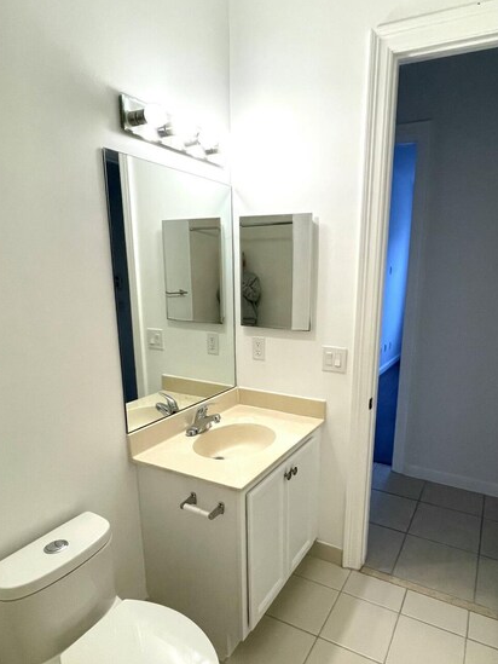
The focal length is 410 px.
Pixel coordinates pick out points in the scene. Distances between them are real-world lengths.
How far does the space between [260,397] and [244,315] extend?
1.33ft

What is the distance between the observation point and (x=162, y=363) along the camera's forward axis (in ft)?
5.53

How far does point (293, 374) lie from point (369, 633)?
3.66 feet

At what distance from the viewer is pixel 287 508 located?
62.0 inches

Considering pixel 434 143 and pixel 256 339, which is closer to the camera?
pixel 256 339

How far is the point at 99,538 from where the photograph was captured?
1.24 metres

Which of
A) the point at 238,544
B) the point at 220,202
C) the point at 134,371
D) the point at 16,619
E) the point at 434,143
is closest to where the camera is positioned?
the point at 16,619

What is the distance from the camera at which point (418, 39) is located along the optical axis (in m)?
1.46

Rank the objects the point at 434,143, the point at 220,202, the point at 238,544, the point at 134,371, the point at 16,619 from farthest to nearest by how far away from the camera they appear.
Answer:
the point at 434,143
the point at 220,202
the point at 134,371
the point at 238,544
the point at 16,619

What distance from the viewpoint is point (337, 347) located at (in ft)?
5.77

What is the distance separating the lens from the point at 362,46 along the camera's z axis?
159 centimetres

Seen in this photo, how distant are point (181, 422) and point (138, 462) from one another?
27 cm

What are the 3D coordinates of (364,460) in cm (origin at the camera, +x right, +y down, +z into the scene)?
(53, 59, 176)

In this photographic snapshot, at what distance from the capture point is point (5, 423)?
1170 mm

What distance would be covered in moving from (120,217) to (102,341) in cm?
42

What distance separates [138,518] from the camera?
5.25 ft

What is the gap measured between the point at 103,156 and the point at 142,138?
19 cm

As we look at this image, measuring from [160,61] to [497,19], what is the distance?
1127 millimetres

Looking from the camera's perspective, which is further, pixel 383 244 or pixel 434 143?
pixel 434 143

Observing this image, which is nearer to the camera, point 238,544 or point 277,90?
point 238,544

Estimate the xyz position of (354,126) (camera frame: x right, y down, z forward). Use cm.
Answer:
(42, -78, 163)

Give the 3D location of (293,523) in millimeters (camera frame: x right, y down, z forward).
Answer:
(191, 811, 1647)

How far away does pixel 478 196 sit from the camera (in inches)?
91.1
